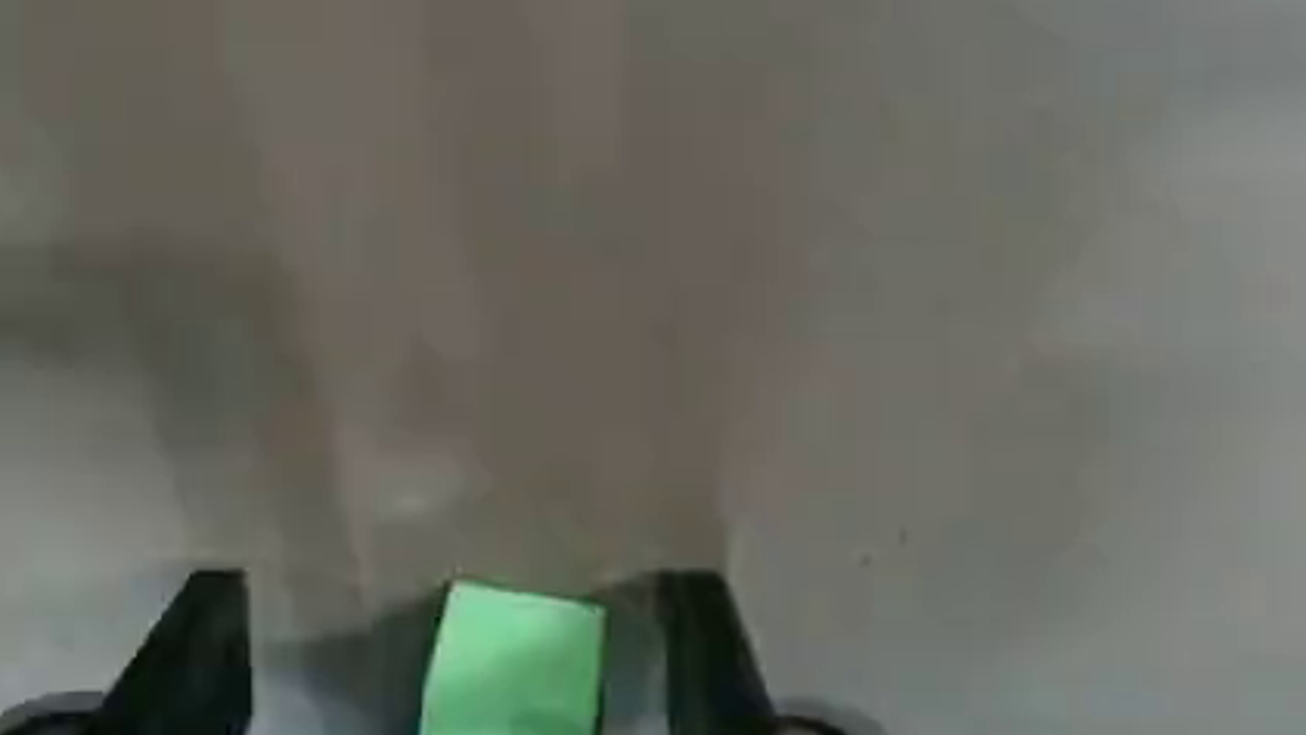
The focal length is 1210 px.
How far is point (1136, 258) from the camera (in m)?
0.134
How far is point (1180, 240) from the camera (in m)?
0.133
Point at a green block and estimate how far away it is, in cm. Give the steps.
Location: (516, 655)
Endpoints: (423, 693), (594, 725)
Apparent size = √((594 − 423)² + (725 − 693)²) = 174 px
True size ≈ 2.1 cm
Depth = focal length × true size ÷ apparent size = 1210 × 2.1 ÷ 174 = 14.6 cm
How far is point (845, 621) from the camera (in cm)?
15.4
